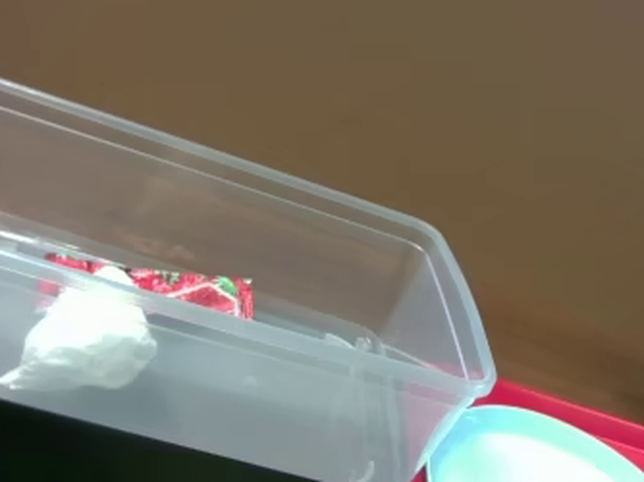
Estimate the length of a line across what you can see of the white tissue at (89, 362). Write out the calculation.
Real size ≈ 4.1 cm
Opposite edges: (40, 322), (119, 387)
Size in pixels = √((119 − 40)² + (387 − 322)²) = 102 px
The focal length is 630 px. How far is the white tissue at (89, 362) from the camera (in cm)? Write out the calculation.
Depth = focal length × real size ÷ size in pixels = 630 × 4.1 ÷ 102 = 25.3 cm
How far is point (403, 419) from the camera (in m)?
0.285
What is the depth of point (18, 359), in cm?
25.9
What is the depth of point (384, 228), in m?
0.418
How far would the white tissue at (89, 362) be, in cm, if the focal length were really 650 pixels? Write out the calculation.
Depth = focal length × real size ÷ size in pixels = 650 × 4.1 ÷ 102 = 26.1 cm
